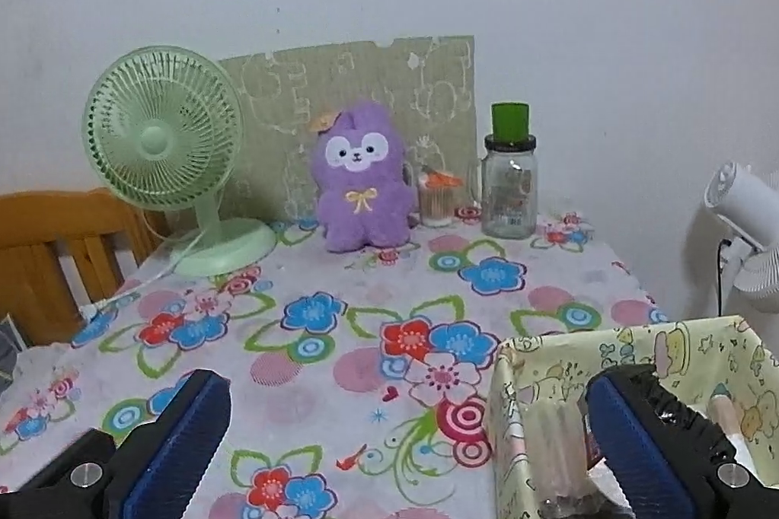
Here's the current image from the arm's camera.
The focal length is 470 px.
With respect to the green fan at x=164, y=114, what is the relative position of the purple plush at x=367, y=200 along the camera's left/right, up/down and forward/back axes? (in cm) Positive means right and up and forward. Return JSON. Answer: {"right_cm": 23.3, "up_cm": -9.4, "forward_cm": 15.3}
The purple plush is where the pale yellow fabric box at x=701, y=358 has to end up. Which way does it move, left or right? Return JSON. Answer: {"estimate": "left"}
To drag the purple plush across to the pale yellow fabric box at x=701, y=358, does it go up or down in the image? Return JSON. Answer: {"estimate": "down"}
